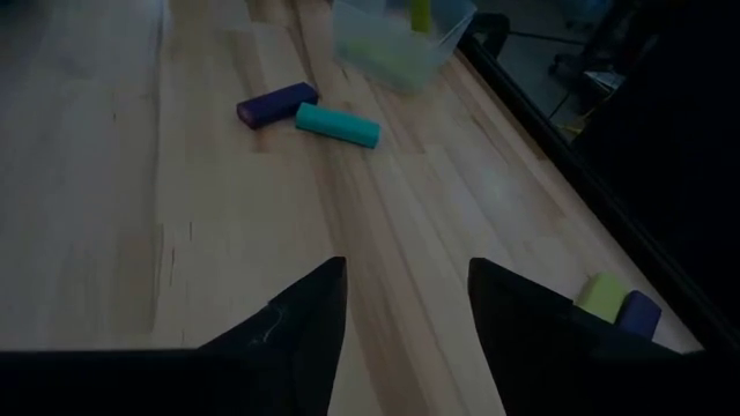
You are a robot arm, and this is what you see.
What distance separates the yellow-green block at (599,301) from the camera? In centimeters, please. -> Estimated at 27.9 cm.
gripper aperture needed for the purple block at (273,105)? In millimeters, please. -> It measures about 27 mm.
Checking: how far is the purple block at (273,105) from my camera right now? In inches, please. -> 12.9 in, roughly.
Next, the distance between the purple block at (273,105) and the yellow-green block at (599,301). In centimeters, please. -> About 30.8 cm apart.
